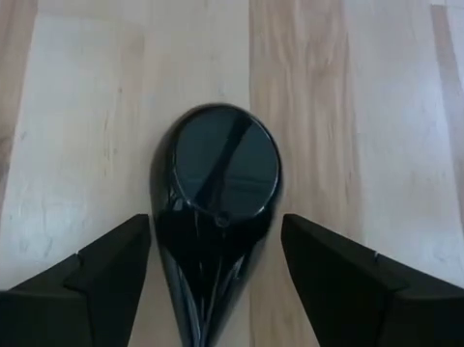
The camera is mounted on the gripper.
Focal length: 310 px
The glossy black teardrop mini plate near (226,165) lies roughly 2.3 cm from the fingertips.
